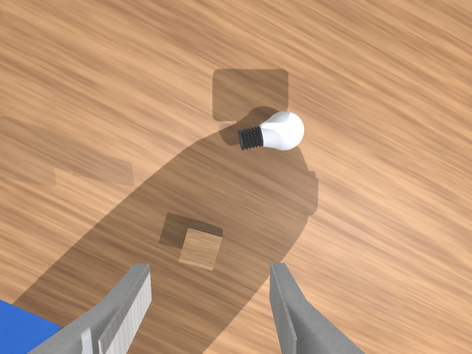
- Find the distance between the bulb and the camera. Give it in centimetres.
- approx. 19 cm
- Determine whether the cube is positioned to the right of the gripper in the frame. (Y/N)
- N
- what's the in-plane offset to the bulb from the tool tip's line
Give it in centimetres.
- 4 cm to the right; 6 cm up
- left or right of the gripper, the point at (395, 99)?
- right
- How much should the claw move across and up or down to aim at the point at (120, 59), in centimetres?
- 8 cm to the left; 12 cm up
- Please estimate how far the cube lies ahead of the gripper tips along its pointing axis. Give it in centimetres.
- approx. 9 cm
- Estimate how far from the lens the point at (120, 59) is. Give it in centimetres.
- approx. 21 cm
- Tell me how much farther the gripper must advance to line up with the point at (395, 99). Give it in centimetres.
- approx. 14 cm
